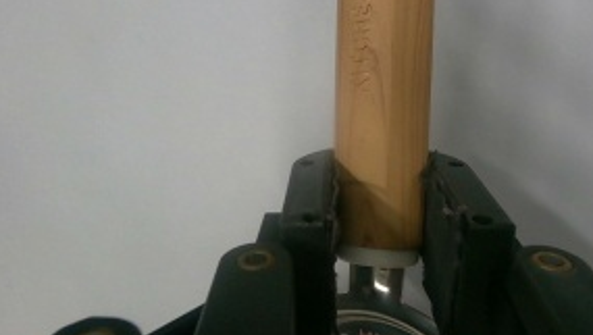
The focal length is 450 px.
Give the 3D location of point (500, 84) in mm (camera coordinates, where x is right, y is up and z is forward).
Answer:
(64, 26, 136)

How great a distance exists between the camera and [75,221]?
174 millimetres

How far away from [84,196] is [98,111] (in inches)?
1.34

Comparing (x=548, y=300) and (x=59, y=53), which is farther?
(x=59, y=53)

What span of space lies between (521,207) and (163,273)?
117 millimetres

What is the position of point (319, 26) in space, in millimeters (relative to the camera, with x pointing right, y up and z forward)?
(8, 51, 162)

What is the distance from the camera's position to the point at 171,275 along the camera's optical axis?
156 millimetres

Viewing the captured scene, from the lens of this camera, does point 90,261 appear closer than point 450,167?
No

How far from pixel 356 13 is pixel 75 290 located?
139 millimetres

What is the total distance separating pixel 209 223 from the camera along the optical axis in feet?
0.512

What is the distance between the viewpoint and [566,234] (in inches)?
4.73

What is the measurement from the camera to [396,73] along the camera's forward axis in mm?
92

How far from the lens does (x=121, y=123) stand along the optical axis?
0.586 feet

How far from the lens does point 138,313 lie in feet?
0.513

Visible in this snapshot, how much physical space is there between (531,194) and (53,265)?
166mm

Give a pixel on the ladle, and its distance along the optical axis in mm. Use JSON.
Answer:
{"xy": [385, 67], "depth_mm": 92}

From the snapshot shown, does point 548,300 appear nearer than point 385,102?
Yes

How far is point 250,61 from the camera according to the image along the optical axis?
6.58 inches
